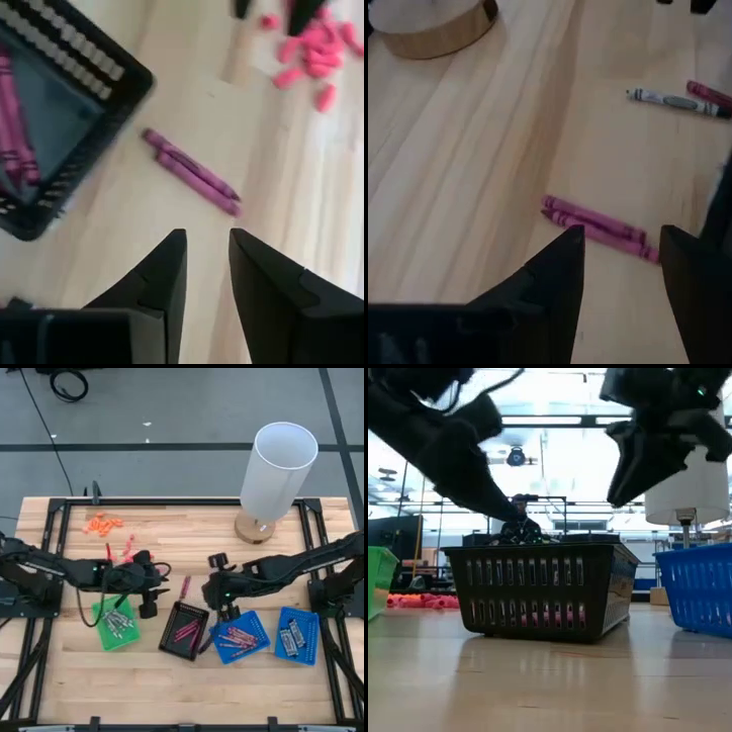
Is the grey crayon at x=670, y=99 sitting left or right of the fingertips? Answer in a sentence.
To grasp the grey crayon at x=670, y=99, the jaws have to slide right.
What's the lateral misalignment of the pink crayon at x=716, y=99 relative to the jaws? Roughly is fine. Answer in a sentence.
The arm's lateral step to align the jaws with the pink crayon at x=716, y=99 is 4 inches right.
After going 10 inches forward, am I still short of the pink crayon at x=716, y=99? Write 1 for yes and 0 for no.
0
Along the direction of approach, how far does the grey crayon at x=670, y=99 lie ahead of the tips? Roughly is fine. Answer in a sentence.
In the pointing direction, the distance still to close between the jaws and the grey crayon at x=670, y=99 is 8 inches.
